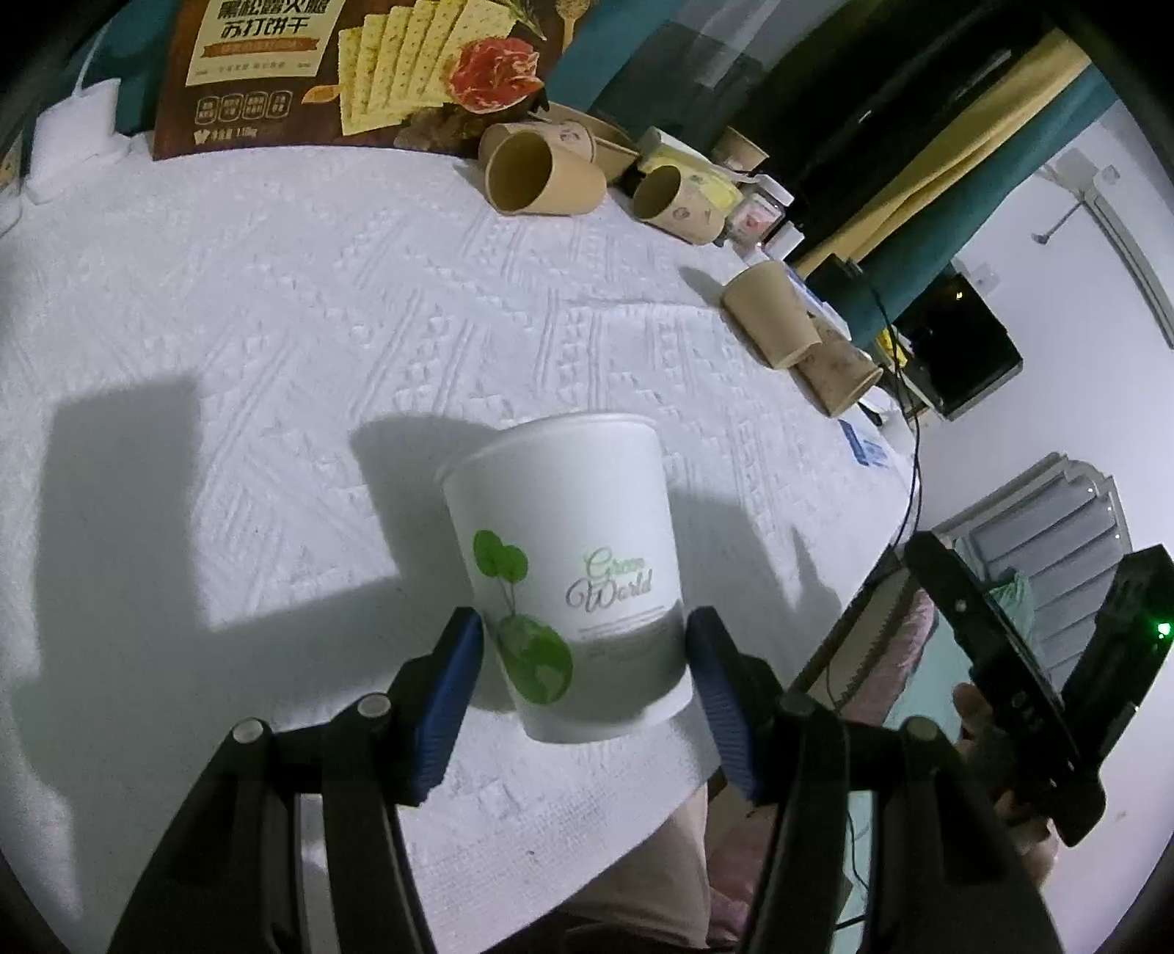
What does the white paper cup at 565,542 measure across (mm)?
54
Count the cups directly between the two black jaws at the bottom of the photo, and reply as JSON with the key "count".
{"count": 1}
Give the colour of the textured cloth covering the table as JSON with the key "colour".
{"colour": "white"}
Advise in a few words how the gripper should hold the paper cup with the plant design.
Gently, to avoid crushing it
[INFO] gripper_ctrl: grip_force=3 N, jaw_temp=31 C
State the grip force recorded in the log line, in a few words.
3 N
